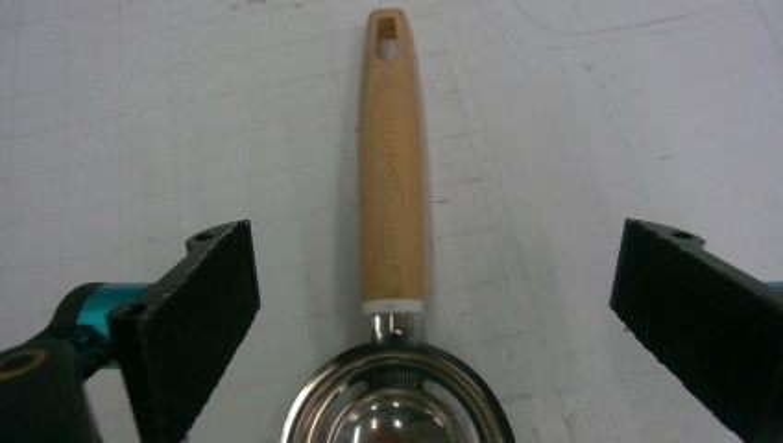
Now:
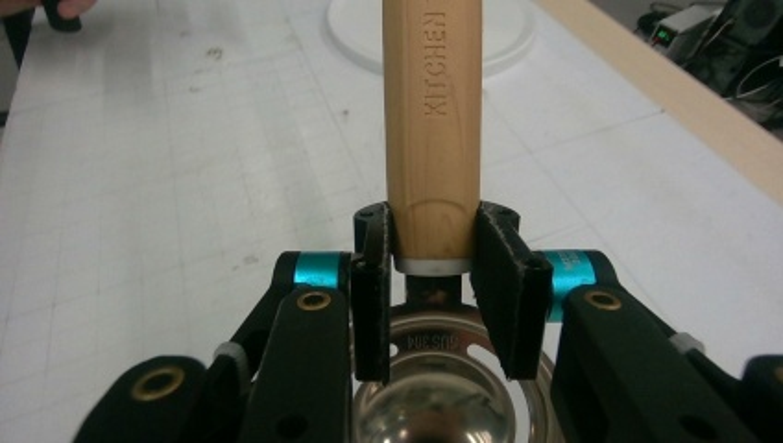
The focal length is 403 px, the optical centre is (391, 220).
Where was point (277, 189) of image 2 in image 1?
out of view
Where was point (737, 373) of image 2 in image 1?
out of view
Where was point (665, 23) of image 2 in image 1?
out of view
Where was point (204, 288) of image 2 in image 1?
[193, 27]
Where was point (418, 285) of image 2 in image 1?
moved
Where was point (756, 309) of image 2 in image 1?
out of view
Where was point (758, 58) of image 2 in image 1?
out of view
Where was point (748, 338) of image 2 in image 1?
out of view
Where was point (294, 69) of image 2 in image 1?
out of view
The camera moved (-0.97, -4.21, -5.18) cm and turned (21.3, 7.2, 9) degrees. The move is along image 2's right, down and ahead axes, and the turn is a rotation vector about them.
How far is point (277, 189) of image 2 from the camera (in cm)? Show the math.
Same point in image 1: out of view, so can't triangulate
Depth by eye ≈ 27.9 cm
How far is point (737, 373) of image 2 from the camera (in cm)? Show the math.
Same point in image 1: out of view, so can't triangulate
Depth by eye ≈ 20.3 cm
